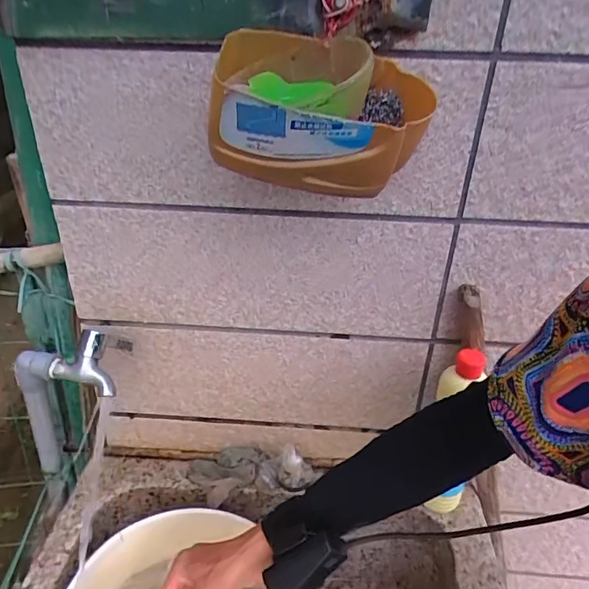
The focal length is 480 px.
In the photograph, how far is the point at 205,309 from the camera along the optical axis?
590 millimetres

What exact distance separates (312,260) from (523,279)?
0.234 meters

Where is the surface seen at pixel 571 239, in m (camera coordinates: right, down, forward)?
(0.291, -0.057, 0.501)

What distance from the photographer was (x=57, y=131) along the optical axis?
494 mm

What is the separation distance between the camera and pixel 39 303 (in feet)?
2.666

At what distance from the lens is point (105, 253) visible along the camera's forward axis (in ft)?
1.848

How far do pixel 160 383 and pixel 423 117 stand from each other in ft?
1.556

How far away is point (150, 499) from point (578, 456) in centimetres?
57.8

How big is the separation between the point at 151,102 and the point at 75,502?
1.706 feet

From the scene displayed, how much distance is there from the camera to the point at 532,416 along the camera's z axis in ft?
0.985

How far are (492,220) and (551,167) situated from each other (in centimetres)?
7.2

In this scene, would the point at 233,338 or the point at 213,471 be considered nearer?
the point at 233,338

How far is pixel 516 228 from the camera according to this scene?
501mm

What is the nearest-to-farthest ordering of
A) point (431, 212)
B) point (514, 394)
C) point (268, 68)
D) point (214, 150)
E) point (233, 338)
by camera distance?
1. point (514, 394)
2. point (214, 150)
3. point (268, 68)
4. point (431, 212)
5. point (233, 338)

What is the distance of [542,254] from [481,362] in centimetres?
13.3

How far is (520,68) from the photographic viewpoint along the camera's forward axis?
0.422 m

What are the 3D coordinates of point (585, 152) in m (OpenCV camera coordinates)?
(0.275, -0.135, 0.452)

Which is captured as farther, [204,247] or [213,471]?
[213,471]

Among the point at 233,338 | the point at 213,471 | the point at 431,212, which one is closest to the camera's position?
the point at 431,212

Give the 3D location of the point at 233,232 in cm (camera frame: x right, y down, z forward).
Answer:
(-6.9, -7.0, 54.0)

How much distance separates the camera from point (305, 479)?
659 mm

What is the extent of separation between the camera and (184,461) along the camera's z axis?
27.62 inches
